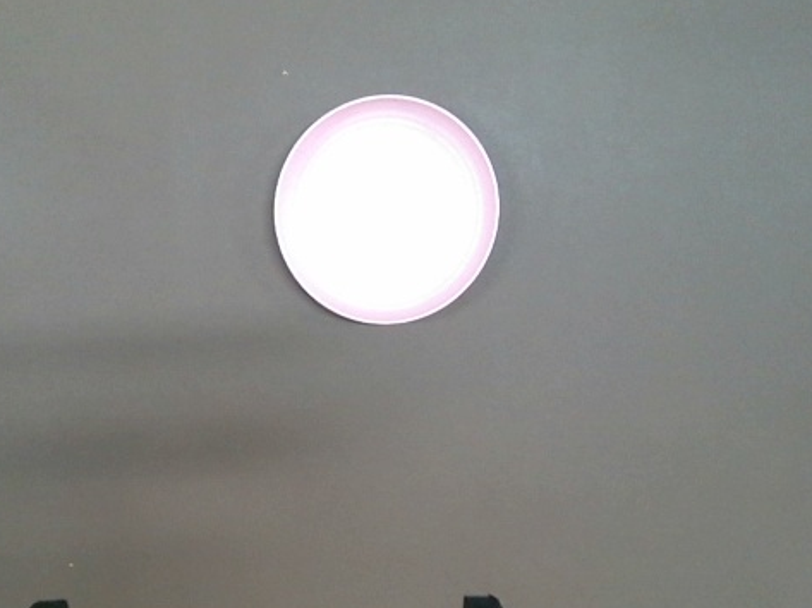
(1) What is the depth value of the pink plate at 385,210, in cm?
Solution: Roughly 59.4 centimetres
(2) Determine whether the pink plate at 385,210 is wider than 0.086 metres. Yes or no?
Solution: Yes
